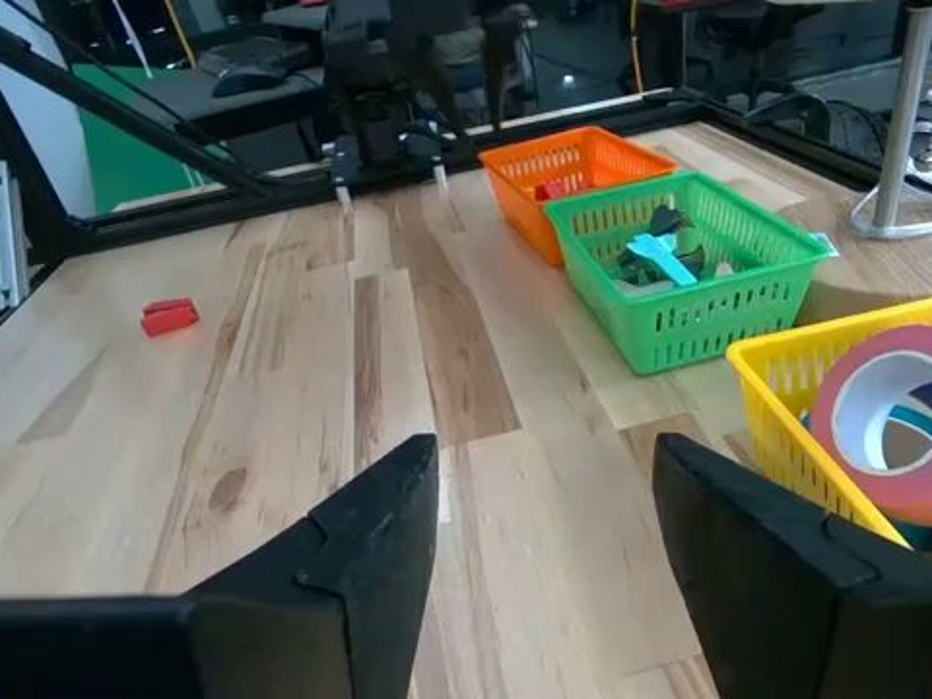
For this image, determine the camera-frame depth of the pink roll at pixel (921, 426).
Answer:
approx. 9.2 in
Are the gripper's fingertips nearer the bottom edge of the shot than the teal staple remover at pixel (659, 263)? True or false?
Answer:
true
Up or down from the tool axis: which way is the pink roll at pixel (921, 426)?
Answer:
down
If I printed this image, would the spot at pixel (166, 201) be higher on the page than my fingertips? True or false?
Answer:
true
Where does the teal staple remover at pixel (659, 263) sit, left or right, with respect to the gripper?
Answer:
right
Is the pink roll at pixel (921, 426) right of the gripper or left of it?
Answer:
right
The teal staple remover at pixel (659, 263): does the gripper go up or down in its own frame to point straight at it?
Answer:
down
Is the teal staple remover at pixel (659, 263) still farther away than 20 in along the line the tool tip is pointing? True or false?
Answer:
false
